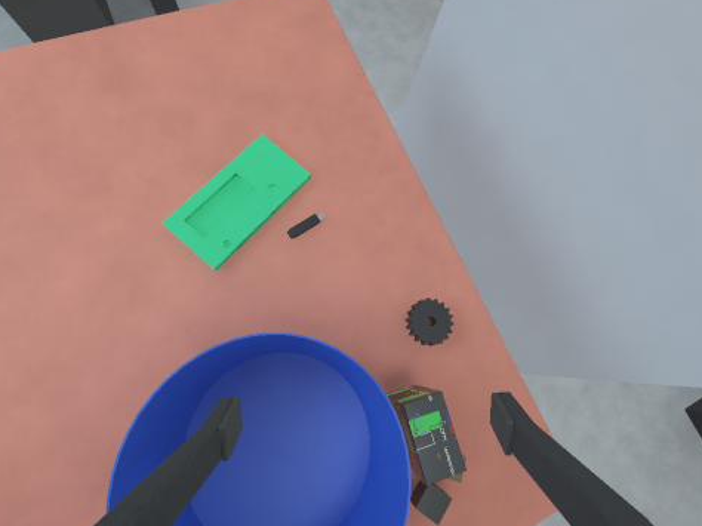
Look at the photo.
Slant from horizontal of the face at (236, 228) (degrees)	0
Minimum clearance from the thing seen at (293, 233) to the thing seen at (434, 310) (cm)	13.7
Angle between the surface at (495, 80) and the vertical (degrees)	0
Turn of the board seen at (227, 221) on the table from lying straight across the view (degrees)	50
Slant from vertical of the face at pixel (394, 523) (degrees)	3
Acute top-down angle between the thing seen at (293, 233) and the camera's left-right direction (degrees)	35
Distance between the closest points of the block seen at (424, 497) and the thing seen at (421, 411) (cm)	1.9
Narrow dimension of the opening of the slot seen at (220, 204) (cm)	3.0
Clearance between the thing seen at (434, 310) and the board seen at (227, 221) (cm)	18.2
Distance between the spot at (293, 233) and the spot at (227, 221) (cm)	7.2
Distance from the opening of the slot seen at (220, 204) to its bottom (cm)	0.6
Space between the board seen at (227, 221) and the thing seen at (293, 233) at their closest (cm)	2.6
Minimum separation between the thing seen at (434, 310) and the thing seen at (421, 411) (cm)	4.1
